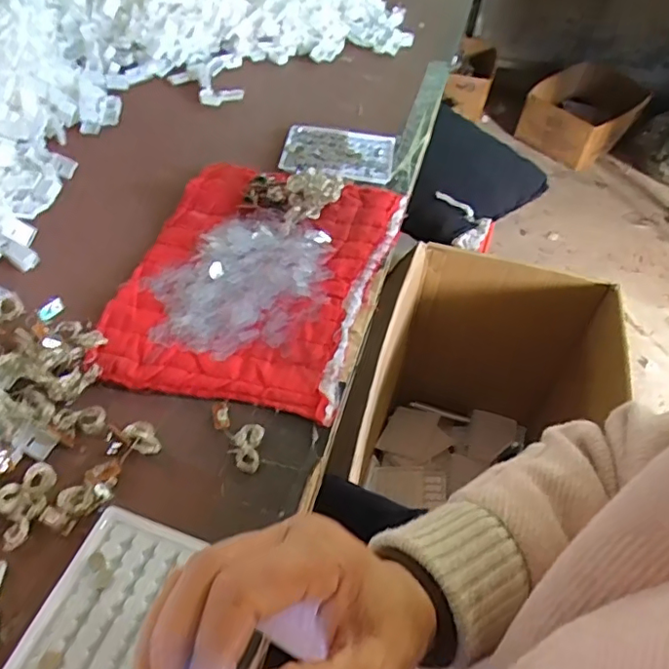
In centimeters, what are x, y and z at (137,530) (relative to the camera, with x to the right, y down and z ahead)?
(-12.9, 12.7, 37.3)

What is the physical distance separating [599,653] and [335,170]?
56.6cm

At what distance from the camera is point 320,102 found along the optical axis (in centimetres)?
79.2

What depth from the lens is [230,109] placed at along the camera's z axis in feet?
2.532

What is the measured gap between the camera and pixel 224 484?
41.6cm

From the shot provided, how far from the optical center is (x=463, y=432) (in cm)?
118.2

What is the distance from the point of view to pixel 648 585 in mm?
217

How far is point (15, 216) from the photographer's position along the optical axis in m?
0.565

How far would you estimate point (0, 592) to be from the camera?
1.182 feet

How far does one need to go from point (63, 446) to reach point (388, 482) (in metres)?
0.775

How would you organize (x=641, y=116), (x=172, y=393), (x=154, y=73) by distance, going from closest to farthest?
(x=172, y=393), (x=154, y=73), (x=641, y=116)

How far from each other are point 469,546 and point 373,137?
55.1cm

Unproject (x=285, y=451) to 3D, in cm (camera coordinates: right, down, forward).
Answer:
(-3.7, 8.8, 43.4)

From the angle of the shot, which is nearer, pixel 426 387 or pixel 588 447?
pixel 588 447

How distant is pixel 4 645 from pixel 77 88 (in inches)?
24.78

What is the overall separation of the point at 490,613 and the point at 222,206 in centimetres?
46.4

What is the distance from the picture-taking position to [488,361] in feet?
3.570

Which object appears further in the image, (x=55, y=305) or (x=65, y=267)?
(x=65, y=267)

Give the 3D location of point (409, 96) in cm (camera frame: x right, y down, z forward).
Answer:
(10.0, -32.1, 77.0)

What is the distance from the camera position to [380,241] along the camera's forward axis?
23.11 inches

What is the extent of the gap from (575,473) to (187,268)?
377 millimetres

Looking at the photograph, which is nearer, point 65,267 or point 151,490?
point 151,490

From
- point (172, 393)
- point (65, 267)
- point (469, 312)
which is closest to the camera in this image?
point (172, 393)
